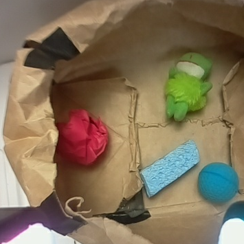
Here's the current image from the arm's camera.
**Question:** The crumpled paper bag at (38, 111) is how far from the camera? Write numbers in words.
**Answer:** six inches

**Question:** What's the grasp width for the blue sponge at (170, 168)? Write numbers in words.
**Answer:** one inch

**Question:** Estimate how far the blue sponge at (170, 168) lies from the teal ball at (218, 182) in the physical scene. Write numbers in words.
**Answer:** two inches

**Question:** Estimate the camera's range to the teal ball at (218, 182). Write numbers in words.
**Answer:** nine inches

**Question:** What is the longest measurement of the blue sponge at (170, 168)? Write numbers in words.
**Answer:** three inches

